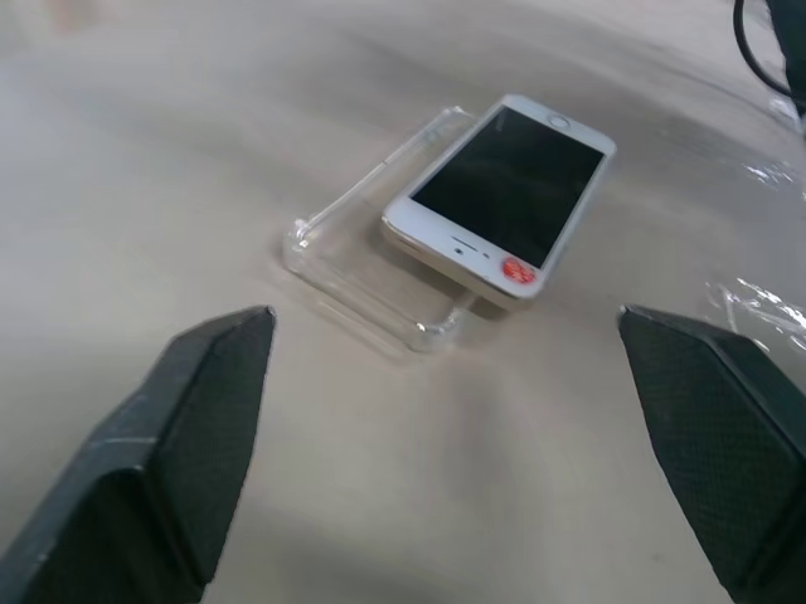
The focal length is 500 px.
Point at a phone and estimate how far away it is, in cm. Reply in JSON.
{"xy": [491, 214], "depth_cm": 17.4}
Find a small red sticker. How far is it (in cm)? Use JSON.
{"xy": [516, 271], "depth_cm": 15.7}
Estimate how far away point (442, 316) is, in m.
0.152
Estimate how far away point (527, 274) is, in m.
0.157
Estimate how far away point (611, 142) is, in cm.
23.1
